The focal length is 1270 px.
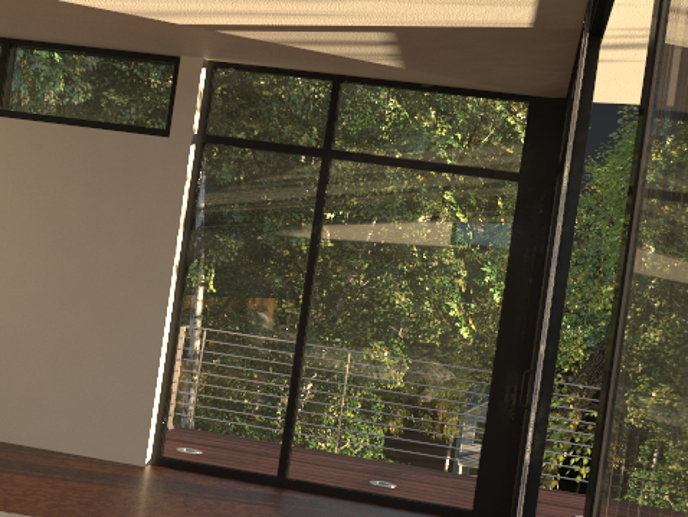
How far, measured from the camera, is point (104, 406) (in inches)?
300

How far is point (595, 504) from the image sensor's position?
1447 mm

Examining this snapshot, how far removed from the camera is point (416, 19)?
5.31 metres

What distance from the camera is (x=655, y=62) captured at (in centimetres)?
146

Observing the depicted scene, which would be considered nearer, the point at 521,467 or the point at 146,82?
the point at 521,467

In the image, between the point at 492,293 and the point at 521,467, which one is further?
the point at 492,293

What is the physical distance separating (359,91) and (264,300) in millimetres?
1370

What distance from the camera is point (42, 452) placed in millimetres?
7516

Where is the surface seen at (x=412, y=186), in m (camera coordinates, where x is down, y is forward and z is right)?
(-0.42, 7.53, 0.40)

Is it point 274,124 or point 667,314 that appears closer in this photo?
point 667,314

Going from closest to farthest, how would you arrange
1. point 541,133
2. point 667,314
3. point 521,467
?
point 667,314 → point 521,467 → point 541,133

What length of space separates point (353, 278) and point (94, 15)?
8.96 ft

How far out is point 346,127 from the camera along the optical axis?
7.59 metres

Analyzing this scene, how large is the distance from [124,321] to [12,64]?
1.79 meters

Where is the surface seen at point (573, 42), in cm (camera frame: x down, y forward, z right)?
(-98, 586, 104)

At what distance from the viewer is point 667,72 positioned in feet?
4.29

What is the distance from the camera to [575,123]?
5542mm

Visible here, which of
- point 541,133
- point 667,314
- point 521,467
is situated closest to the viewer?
point 667,314

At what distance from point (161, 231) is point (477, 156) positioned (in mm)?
1926

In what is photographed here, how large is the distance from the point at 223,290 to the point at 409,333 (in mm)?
1148

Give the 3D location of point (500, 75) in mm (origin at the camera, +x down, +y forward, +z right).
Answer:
(-951, 6665, 809)

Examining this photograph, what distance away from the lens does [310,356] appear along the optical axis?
24.8 feet

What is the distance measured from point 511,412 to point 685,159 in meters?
6.47
